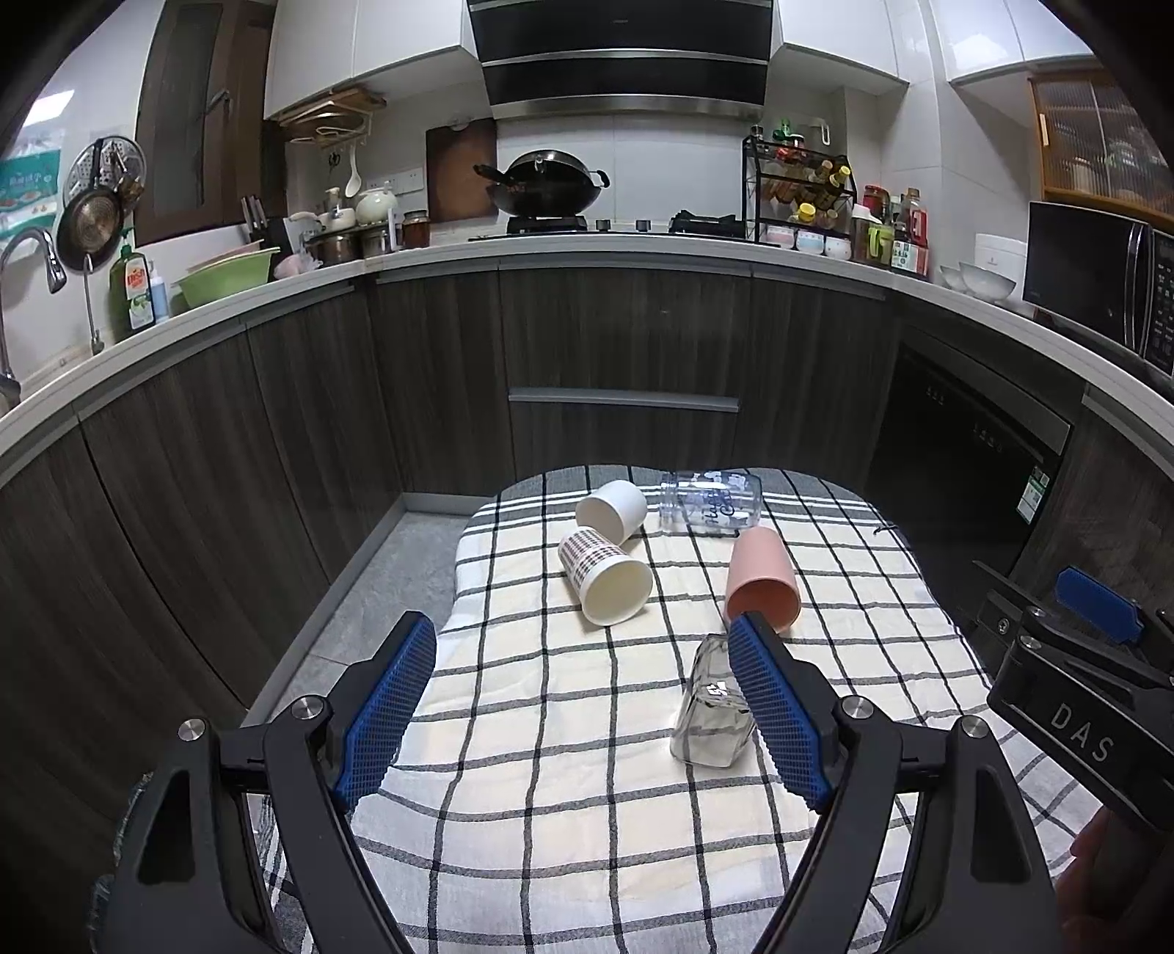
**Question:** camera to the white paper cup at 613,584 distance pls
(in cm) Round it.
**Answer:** approximately 41 cm

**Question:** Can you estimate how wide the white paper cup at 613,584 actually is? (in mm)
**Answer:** approximately 62 mm

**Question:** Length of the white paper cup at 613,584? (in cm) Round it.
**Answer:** approximately 10 cm

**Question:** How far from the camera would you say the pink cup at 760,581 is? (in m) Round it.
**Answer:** approximately 0.40 m

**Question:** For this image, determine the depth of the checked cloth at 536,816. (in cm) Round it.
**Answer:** approximately 26 cm

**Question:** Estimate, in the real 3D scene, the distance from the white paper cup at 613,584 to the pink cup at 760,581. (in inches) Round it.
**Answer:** approximately 6 in

